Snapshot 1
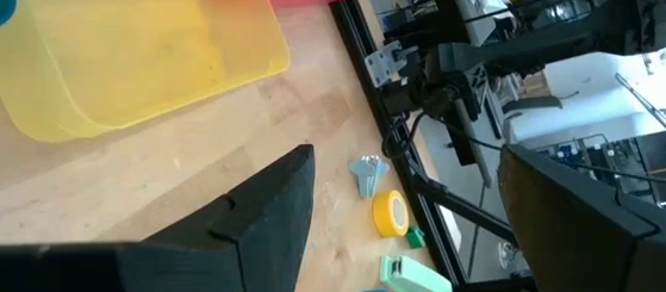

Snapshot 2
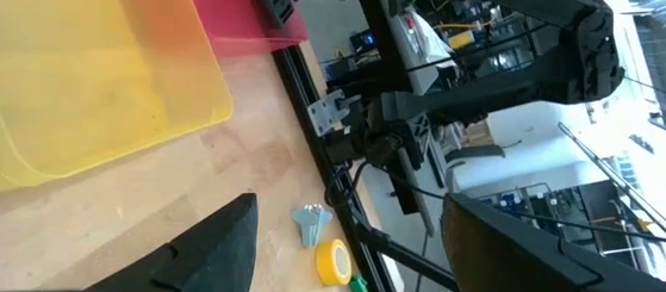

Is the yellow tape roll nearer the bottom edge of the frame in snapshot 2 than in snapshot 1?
yes
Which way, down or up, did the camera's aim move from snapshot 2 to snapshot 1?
down
